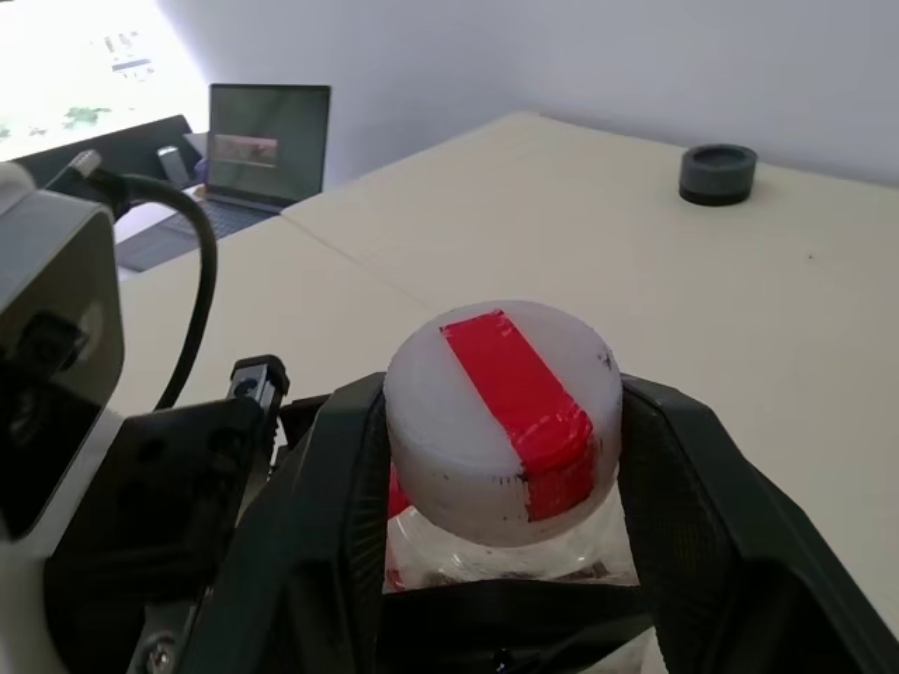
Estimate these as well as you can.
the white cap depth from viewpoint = 7.8 centimeters
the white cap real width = 3.4 centimeters
